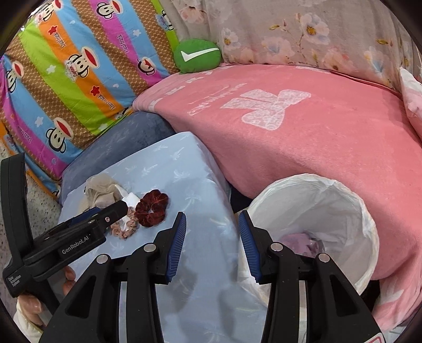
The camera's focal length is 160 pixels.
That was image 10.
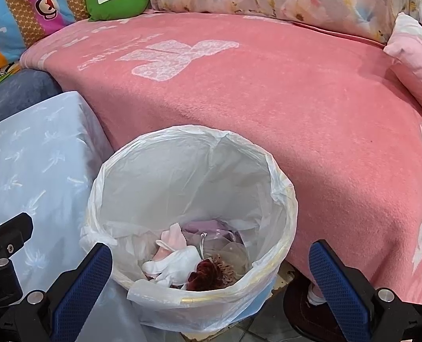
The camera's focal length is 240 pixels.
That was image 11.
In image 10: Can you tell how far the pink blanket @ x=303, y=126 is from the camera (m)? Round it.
0.33 meters, roughly.
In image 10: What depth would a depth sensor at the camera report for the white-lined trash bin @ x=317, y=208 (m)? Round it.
Its depth is about 0.30 meters.
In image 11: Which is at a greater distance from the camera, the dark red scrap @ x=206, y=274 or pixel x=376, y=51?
That would be pixel x=376, y=51.
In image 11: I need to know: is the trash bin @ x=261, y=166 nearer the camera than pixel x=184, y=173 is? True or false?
true
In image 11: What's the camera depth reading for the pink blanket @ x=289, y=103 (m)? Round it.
Close to 0.36 meters.
